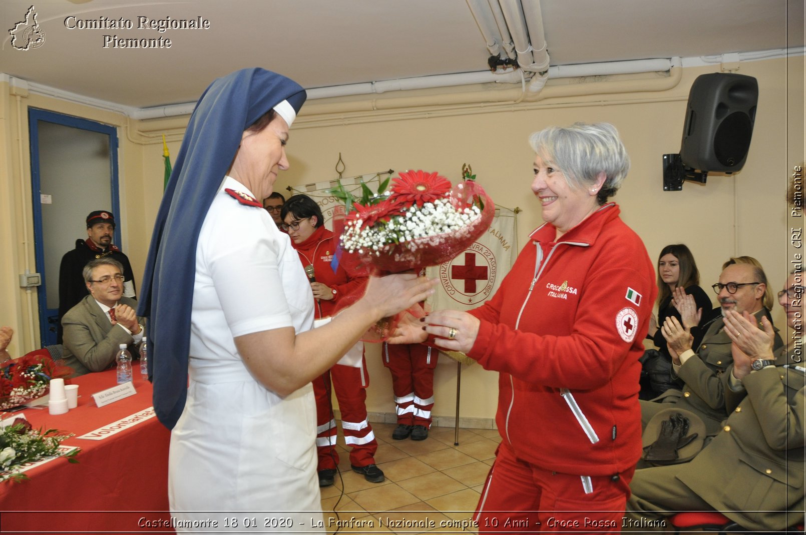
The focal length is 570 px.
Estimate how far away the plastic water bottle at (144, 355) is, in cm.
311.3
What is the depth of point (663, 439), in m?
2.80
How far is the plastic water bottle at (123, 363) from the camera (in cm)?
293.4
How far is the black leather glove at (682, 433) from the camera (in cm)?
279.5
